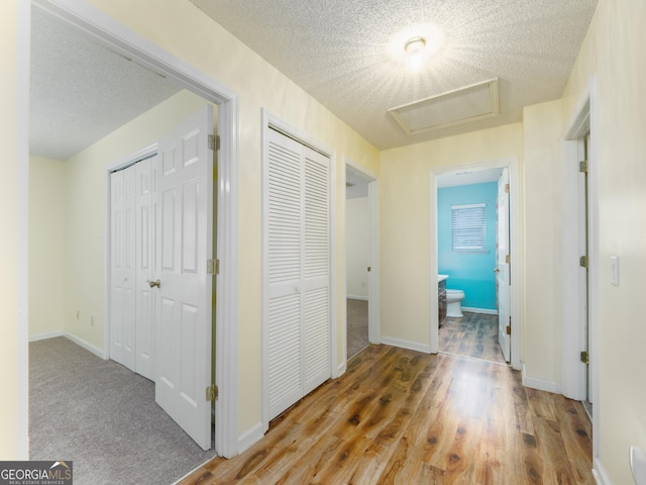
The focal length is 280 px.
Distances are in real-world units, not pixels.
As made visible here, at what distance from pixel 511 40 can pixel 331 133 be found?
1444mm

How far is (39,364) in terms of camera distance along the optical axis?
296cm

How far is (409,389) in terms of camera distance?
2406mm

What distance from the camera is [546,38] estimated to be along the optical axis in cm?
171

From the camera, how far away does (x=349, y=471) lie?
4.97ft

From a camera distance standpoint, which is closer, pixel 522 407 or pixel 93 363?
pixel 522 407

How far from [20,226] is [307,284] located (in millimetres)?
1714

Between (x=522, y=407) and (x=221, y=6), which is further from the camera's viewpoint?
(x=522, y=407)

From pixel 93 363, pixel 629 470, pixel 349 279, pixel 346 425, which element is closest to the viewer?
pixel 629 470

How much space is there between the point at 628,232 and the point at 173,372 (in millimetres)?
2597

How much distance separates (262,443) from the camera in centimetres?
175

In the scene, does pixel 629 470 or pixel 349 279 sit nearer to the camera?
pixel 629 470

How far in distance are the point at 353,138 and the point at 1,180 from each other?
107 inches

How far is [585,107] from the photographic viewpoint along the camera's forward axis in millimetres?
1755

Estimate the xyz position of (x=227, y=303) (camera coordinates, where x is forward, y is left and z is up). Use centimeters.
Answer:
(165, 56, -36)

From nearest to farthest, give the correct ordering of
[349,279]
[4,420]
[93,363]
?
1. [4,420]
2. [93,363]
3. [349,279]

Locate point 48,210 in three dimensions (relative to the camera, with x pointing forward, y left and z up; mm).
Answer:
(3928, 3834, 445)

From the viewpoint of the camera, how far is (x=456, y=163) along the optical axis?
10.3ft

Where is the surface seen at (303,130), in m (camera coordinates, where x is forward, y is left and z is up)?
(2.28, 0.16, 0.91)

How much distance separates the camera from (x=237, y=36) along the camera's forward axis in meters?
1.70

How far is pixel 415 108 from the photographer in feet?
8.35

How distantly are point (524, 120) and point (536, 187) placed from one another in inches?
24.9

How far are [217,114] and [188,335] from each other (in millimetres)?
1415
